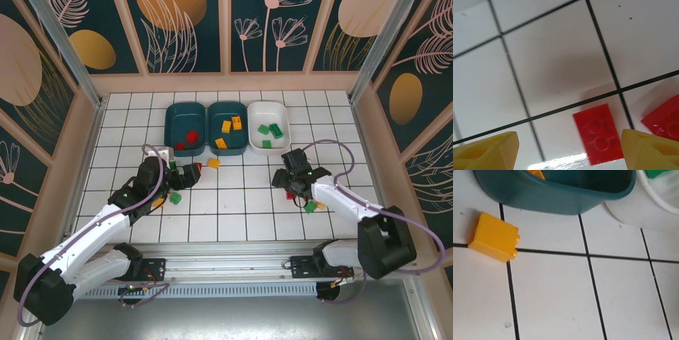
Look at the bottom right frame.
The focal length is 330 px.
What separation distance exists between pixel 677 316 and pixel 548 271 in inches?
7.31

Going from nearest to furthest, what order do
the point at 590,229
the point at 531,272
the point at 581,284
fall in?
the point at 531,272 → the point at 581,284 → the point at 590,229

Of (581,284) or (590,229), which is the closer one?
(581,284)

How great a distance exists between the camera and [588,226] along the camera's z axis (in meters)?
0.38

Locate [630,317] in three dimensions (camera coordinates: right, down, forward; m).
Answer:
(0.067, 0.067, 0.369)

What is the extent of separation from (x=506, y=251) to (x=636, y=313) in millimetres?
172

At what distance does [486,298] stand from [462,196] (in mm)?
97

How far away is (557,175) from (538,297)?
0.15m

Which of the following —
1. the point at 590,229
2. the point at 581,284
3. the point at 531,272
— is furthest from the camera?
the point at 590,229

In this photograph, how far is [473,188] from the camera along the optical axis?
30.3 cm

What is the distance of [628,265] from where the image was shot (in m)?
0.40

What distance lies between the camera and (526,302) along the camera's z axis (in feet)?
0.97

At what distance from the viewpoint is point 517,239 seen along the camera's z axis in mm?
298

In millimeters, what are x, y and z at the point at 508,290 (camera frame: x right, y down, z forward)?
(-51, 31, 289)

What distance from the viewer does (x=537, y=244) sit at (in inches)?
12.87

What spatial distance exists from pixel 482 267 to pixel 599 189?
166 millimetres

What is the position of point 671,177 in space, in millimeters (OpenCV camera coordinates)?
(147, -110, 500)

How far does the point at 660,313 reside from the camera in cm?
40.1

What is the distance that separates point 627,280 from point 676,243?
126 mm

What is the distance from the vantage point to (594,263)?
36.6 centimetres

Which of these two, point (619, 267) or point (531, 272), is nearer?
point (531, 272)

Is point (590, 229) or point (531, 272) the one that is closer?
point (531, 272)

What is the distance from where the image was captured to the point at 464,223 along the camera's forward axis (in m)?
0.28
